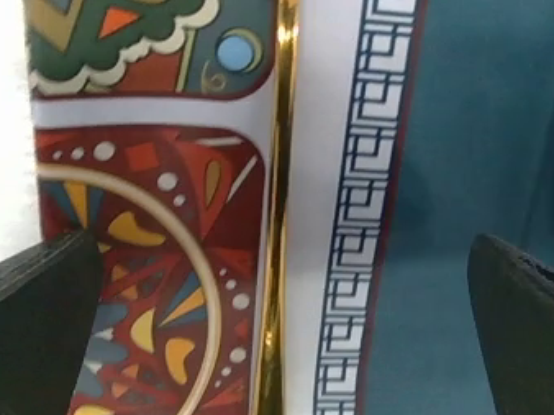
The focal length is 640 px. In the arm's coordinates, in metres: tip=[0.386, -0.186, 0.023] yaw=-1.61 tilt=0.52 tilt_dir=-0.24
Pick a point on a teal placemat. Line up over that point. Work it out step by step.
Teal placemat: pixel (507, 102)
Spot straight below the gripper: (278, 226)
Gap right in the image: about 0.055 m
Gap up in the image: about 0.030 m
Image right, in the arm's axes = (cos(yaw), sin(yaw)) = (cos(-1.61), sin(-1.61)) = (-0.039, -0.999)
Image up, in the arm's axes = (-sin(yaw), cos(yaw)) = (0.999, -0.039)
Move = gap right * image right + gap up * image up = 0.055 * (-0.039, -0.999) + 0.030 * (0.999, -0.039) = (0.028, -0.056) m
Goal = tip + move = (0.386, -0.186) + (0.028, -0.056) = (0.414, -0.242) m
Length of the move = sqrt(0.028^2 + (-0.056)^2) = 0.063 m
Already lined up (within 0.02 m)? 0.063 >= 0.02, so no
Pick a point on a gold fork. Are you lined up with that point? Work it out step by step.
Gold fork: pixel (281, 151)
Spot straight below the gripper: (278, 226)
Gap right in the image: about 0.001 m
Gap up in the image: about 0.020 m
Image right, in the arm's axes = (cos(yaw), sin(yaw)) = (cos(-1.61), sin(-1.61)) = (-0.039, -0.999)
Image up, in the arm's axes = (-sin(yaw), cos(yaw)) = (0.999, -0.039)
Move = gap right * image right + gap up * image up = 0.001 * (-0.039, -0.999) + 0.020 * (0.999, -0.039) = (0.020, -0.002) m
Goal = tip + move = (0.386, -0.186) + (0.020, -0.002) = (0.406, -0.188) m
Length of the move = sqrt(0.020^2 + (-0.002)^2) = 0.02010 m
Lined up (within 0.02 m)? 0.02010 >= 0.02, so no
